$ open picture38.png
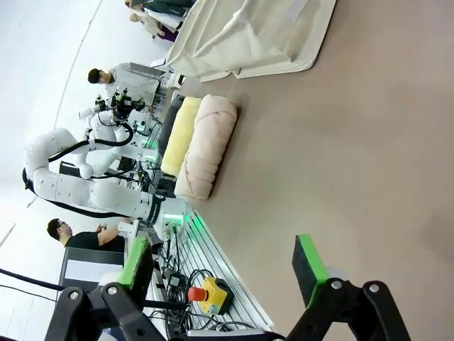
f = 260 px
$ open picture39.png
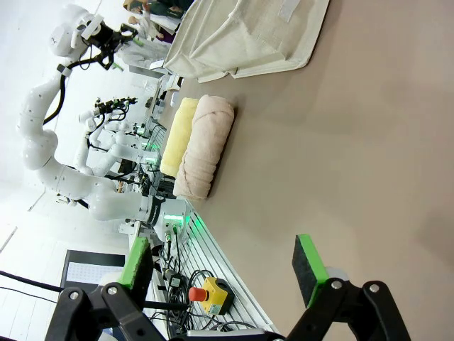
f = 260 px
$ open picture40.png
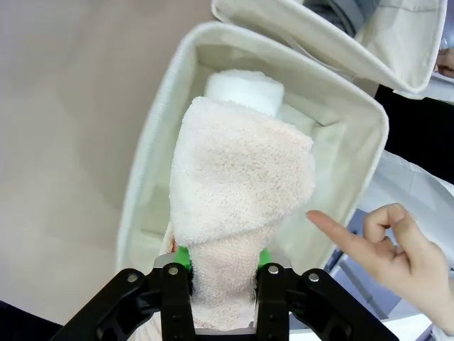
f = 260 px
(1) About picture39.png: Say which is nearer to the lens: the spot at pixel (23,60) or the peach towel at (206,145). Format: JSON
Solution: {"answer": "peach towel at (206,145)"}
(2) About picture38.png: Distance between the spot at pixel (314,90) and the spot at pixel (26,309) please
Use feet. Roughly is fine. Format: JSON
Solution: {"answer_ft": 12}
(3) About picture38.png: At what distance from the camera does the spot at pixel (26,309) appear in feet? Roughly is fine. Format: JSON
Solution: {"answer_ft": 7}
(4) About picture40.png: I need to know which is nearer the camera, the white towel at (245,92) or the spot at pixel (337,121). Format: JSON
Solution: {"answer": "white towel at (245,92)"}
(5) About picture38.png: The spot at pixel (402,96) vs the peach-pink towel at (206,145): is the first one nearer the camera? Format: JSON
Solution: {"answer": true}
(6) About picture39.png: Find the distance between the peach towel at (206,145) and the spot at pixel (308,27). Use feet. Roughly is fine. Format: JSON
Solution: {"answer_ft": 1}
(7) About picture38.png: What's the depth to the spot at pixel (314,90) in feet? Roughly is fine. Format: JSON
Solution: {"answer_ft": 1}
